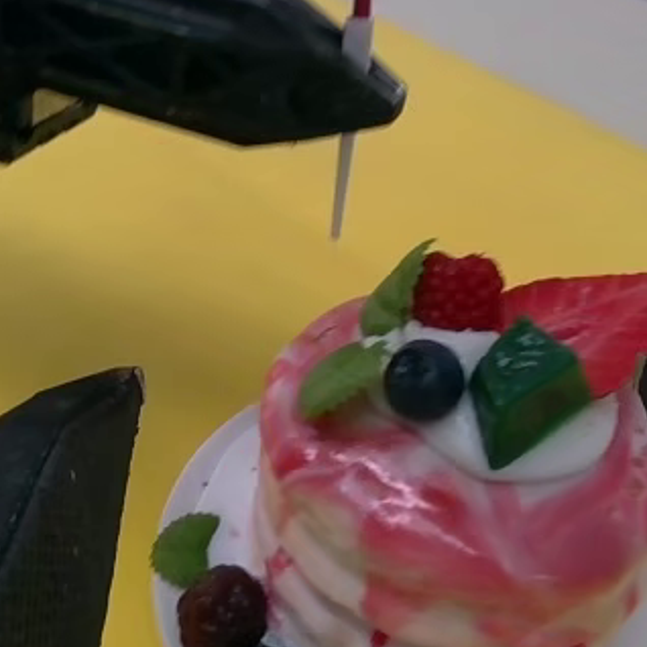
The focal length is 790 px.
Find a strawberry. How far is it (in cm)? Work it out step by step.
Position in the image: (458, 287)
Edges: (415, 290), (502, 294)
Size in pixels = sqrt((502 - 415)^2 + (294 - 290)^2) = 87 px
Physical size ≈ 1.7 cm
Depth = focal length * physical size / size in pixels = 790 * 1.7 / 87 = 15.4 cm
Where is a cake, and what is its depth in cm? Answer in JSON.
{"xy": [462, 515], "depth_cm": 13.5}
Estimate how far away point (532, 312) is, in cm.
15.7
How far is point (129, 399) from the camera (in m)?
0.097
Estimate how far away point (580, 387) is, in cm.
14.0
